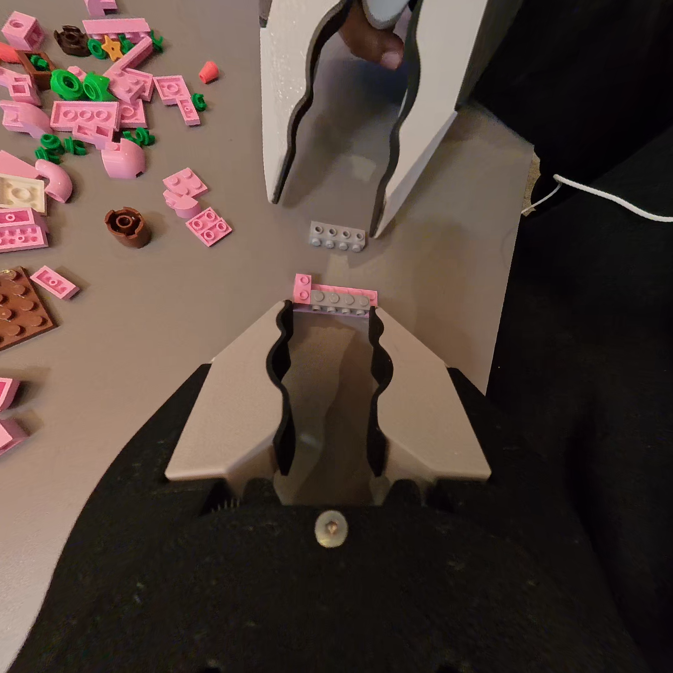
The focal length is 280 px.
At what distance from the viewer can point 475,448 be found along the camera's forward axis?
68mm

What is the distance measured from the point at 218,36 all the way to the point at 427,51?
0.16m

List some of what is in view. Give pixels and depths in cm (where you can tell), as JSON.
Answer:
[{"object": "small assembly", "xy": [337, 296], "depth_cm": 14.7}, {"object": "brown round brick", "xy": [127, 226], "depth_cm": 13.3}, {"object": "white cable", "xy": [613, 198]}]

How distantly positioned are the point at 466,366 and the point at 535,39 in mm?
220

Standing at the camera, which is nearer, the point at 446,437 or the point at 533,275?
the point at 446,437

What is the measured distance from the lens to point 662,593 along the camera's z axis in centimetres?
10.9

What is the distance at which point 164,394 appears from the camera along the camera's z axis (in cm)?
12.9

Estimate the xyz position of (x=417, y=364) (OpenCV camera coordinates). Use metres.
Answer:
(0.028, 0.009, 0.095)

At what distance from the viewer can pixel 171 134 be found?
16.1 cm

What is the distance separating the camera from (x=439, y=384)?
0.09 m

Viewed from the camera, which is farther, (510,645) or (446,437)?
(446,437)

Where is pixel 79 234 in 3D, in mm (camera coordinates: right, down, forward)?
(-125, -50, 137)

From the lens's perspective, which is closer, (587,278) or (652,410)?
(652,410)

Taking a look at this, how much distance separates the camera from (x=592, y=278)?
0.547 feet

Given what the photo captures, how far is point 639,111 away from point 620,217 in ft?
0.36

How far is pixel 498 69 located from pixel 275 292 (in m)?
0.23

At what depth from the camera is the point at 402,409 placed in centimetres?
7.8

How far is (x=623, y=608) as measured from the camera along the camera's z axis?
0.12 metres
